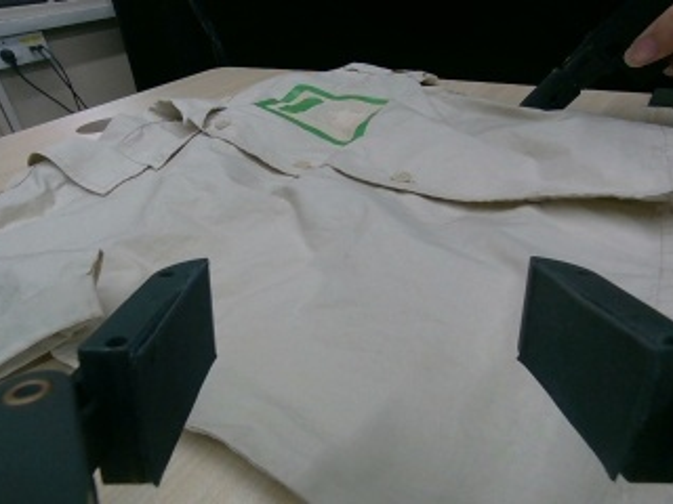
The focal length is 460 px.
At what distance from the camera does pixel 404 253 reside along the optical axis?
230 mm

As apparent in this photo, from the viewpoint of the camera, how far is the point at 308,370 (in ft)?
0.565

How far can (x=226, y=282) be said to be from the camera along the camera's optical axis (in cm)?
22.3

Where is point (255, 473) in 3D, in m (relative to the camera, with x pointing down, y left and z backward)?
(0.068, 0.025, -0.140)

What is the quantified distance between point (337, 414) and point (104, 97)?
1.820 m

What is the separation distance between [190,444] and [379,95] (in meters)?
0.389

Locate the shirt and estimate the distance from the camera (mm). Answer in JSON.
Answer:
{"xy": [358, 211], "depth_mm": 269}

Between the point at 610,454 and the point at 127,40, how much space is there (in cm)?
161.1

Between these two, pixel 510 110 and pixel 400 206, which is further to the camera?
pixel 510 110

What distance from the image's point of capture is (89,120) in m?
0.488

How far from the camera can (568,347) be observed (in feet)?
0.282

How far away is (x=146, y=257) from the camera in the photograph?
0.247m

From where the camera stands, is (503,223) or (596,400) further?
(503,223)

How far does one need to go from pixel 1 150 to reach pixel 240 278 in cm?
36.1

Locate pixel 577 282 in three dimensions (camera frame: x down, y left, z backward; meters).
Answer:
(0.006, -0.047, -0.089)

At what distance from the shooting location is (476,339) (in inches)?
7.03

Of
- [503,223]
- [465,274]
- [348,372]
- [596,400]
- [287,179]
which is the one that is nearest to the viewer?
[596,400]

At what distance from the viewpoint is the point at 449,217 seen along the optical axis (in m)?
0.255
